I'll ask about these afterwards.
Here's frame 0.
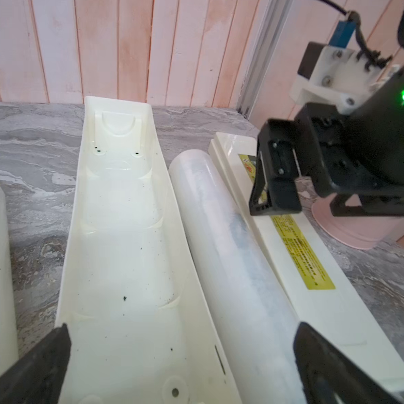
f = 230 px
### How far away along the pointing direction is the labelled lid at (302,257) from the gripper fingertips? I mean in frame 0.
0.117 m

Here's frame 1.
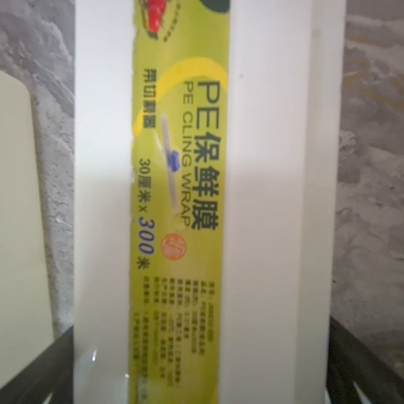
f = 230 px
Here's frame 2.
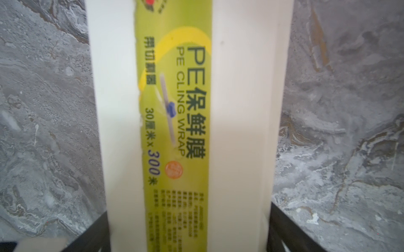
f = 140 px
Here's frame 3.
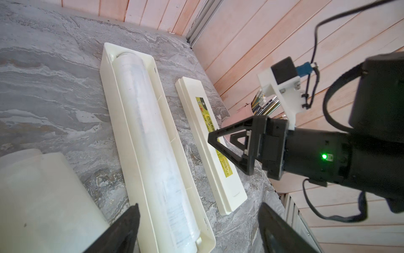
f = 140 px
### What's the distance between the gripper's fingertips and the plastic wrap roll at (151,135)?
0.139 m

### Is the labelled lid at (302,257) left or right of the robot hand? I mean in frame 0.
right

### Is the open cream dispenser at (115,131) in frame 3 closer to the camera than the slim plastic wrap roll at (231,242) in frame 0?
no

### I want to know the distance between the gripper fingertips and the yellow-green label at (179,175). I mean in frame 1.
0.065 m

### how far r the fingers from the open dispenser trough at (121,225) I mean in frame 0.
0.167 m

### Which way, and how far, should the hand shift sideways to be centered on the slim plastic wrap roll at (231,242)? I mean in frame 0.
0.043 m right

